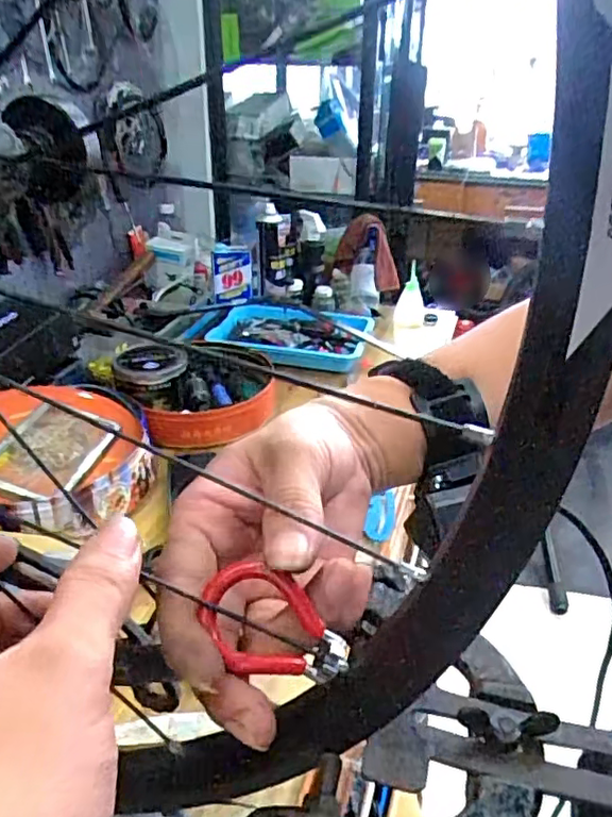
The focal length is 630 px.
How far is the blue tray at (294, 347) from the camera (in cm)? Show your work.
Opposite edges: (208, 332), (364, 350)
Physical span ≈ 32.5 cm
Apparent span = √((364 − 208)² + (350 − 332)²) = 157 px
Distance from the camera = focal length × physical span / apparent span = 630 × 32.5 / 157 = 130.4 cm
